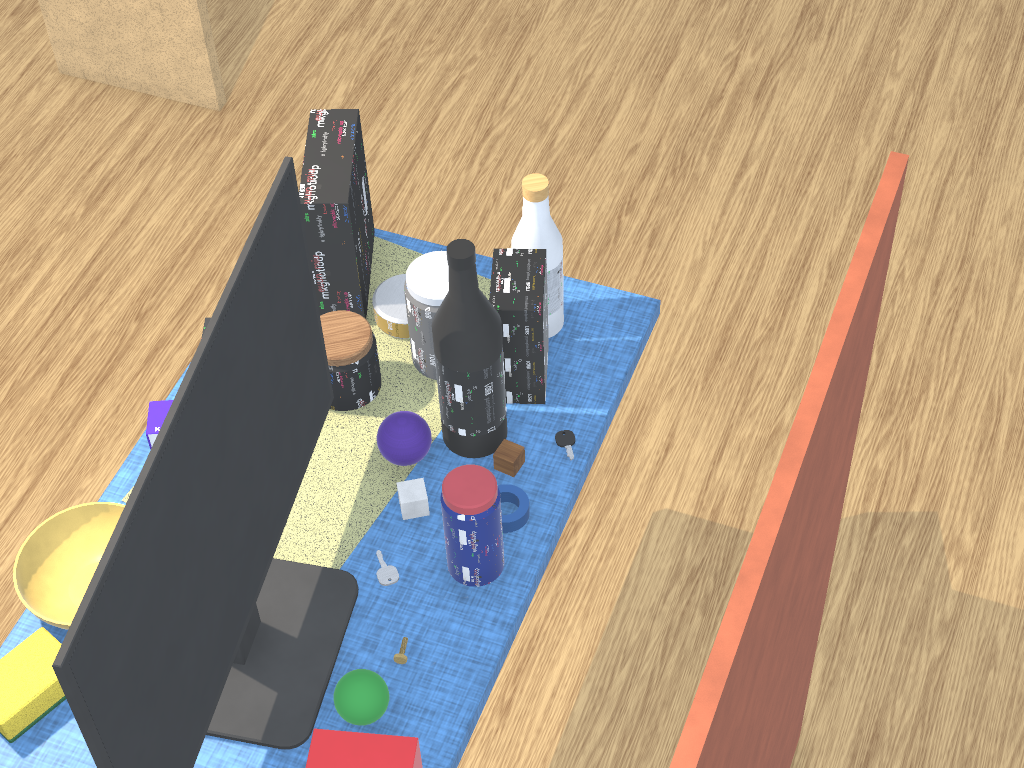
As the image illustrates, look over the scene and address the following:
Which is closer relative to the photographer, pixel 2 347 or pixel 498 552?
pixel 498 552

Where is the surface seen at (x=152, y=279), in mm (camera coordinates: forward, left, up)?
(3523, 735, 214)

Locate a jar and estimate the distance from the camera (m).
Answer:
(472, 525), 1.777 m

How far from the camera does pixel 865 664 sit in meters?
2.877

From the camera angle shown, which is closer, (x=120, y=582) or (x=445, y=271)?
(x=120, y=582)

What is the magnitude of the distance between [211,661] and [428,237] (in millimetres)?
2002

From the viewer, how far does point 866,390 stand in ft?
10.720

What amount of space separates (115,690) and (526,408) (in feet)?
2.404

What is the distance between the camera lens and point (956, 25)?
3976 mm

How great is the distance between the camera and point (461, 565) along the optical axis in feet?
6.027

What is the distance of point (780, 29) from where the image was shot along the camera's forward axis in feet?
13.084

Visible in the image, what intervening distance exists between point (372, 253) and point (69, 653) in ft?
3.191

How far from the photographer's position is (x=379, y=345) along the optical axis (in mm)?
2104

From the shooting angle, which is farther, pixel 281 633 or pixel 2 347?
pixel 2 347

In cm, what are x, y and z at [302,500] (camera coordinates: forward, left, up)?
(195.3, 23.7, -13.2)

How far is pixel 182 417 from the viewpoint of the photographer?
1.486 metres

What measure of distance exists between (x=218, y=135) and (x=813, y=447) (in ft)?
7.971

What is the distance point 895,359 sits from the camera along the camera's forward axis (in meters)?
3.316
